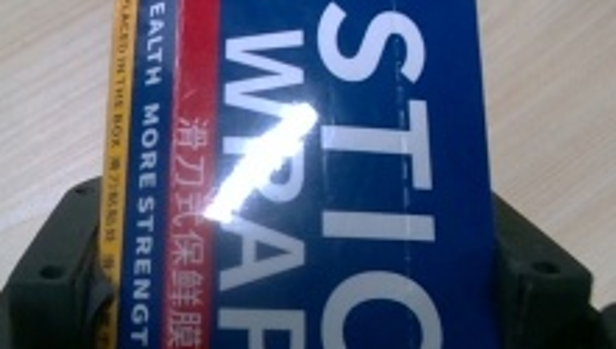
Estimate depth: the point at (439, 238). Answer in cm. 8.0
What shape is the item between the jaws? A rectangular box.
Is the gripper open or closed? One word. Open
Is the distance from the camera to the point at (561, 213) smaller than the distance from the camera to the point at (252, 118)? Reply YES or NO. NO.
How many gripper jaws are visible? There are two gripper jaws visible.
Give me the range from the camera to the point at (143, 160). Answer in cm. 7.6
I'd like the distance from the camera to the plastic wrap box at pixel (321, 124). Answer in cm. 8.1
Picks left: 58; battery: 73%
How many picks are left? There are 58 picks left.
